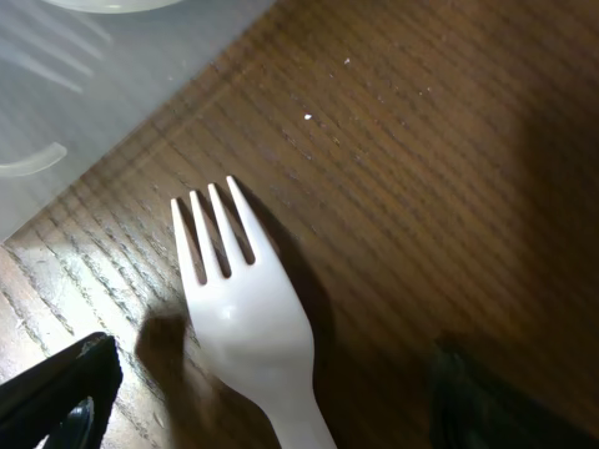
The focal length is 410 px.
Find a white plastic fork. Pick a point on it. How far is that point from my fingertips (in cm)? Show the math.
Where the fingertips would meet: pixel (265, 371), depth: about 9.5 cm
White plastic fork: pixel (251, 326), depth: about 9.5 cm
Forward = object depth - fingertip depth = 9.5 - 9.5 = 0.0 cm
Right of the fingertips: about -0.3 cm
Down from the fingertips: about -1.1 cm
Straight-line distance = sqrt(forward^2 + right^2 + down^2) = sqrt(0.0^2 + (-0.3)^2 + (-1.1)^2) = 1.1 cm
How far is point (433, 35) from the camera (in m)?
0.10
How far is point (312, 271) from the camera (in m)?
0.10
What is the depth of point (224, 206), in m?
0.10
